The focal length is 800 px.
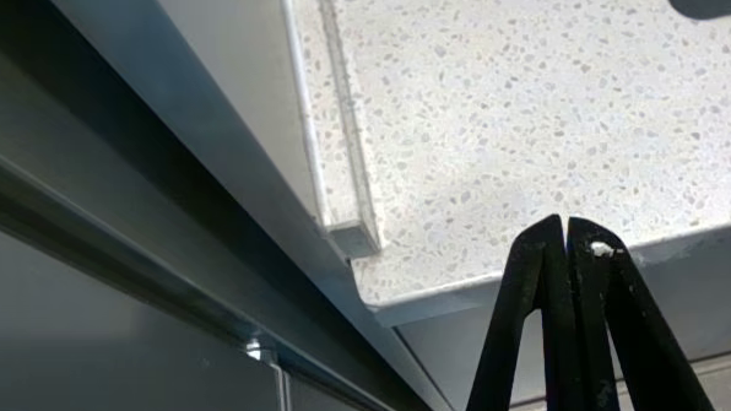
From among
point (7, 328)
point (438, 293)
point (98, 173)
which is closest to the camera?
point (7, 328)

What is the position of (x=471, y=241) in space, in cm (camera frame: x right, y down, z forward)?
(4.8, 1.6, 34.2)

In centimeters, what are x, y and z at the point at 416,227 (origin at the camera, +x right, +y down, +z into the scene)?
(2.4, 1.0, 34.9)

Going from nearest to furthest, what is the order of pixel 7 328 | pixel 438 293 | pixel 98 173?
pixel 7 328
pixel 98 173
pixel 438 293

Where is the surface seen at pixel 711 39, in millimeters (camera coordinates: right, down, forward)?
(162, -78, 355)

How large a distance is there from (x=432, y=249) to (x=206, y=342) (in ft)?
0.33

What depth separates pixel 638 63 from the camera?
0.36m

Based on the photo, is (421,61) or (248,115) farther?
(421,61)

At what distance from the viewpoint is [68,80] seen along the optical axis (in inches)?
8.58

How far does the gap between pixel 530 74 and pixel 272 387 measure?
0.610 ft

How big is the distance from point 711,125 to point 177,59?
24.8 cm

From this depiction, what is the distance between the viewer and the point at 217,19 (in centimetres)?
21.9

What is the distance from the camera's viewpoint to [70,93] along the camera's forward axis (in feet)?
0.72

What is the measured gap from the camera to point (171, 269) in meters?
0.26

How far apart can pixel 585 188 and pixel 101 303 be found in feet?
0.67

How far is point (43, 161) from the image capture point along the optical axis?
0.20 m

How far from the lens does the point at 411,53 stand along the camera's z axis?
1.242 feet

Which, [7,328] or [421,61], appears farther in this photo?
[421,61]

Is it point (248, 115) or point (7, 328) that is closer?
point (7, 328)

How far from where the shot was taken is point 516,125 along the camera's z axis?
35.7 centimetres

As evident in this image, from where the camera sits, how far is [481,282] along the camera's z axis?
337 mm

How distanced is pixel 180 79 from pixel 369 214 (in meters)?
0.15
